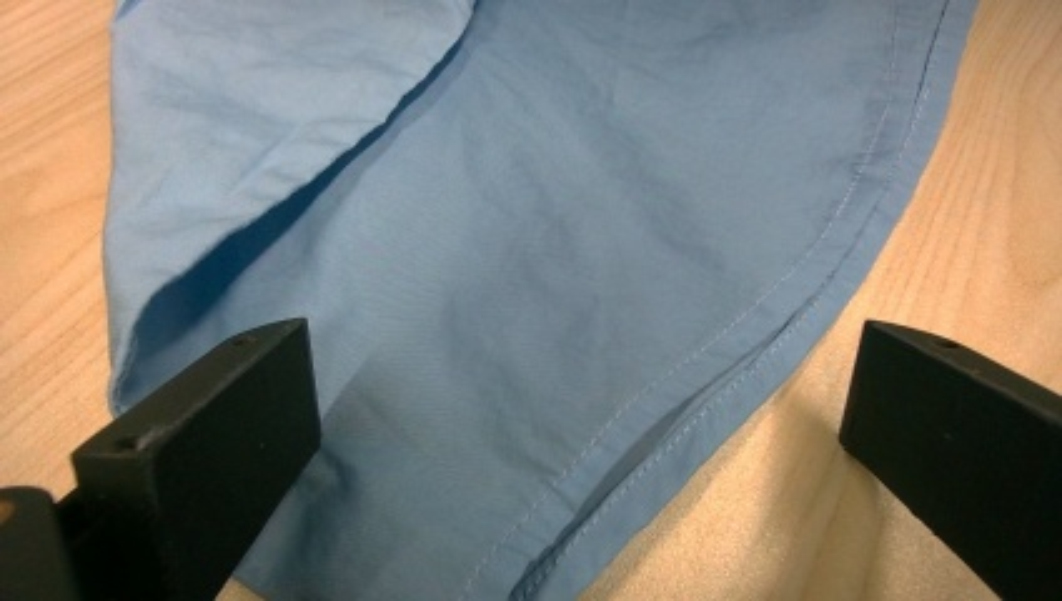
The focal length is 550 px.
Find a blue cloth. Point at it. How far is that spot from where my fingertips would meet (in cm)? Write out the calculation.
Where the fingertips would meet: at (577, 336), depth ≈ 11.4 cm
Blue cloth: at (562, 196), depth ≈ 12.0 cm
Ahead = object depth - fingertip depth = 12.0 - 11.4 = 0.6 cm
Right of the fingertips ≈ -0.3 cm
Down from the fingertips ≈ -3.0 cm
Total distance = √(ahead² + right² + down²) = √(0.6² + (-0.3)² + (-3.0)²) = 3.1 cm
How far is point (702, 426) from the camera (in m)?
0.094
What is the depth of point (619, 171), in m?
0.123
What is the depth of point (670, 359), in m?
0.100
